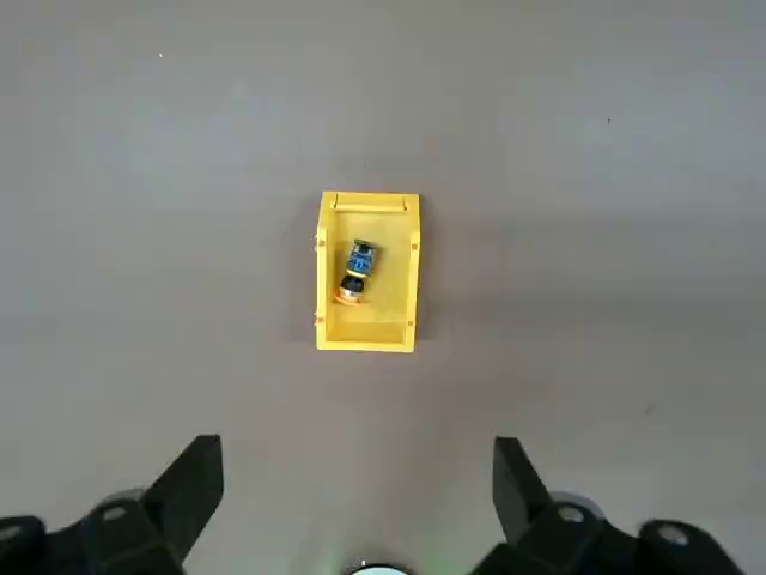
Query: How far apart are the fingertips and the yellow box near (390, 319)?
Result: 17.6 in
